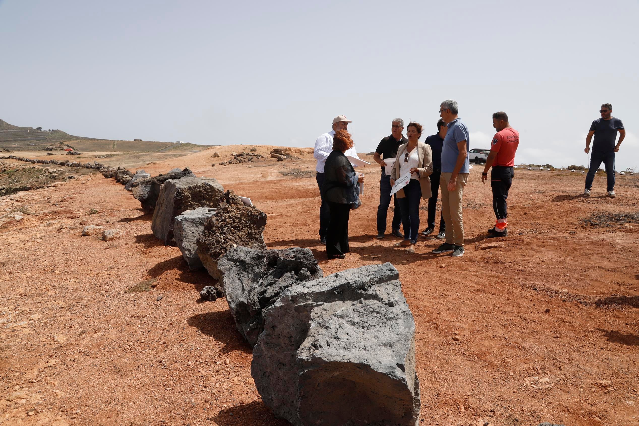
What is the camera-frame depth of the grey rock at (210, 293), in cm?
503.5
